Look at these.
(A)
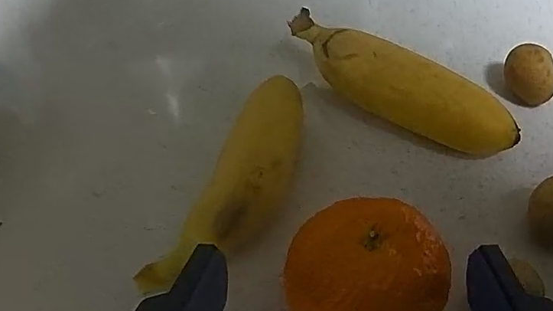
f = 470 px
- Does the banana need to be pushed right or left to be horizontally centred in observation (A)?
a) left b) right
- a
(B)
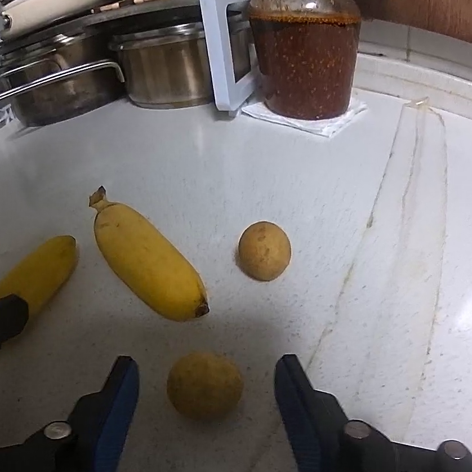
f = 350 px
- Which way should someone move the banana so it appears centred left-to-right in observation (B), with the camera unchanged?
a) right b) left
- a
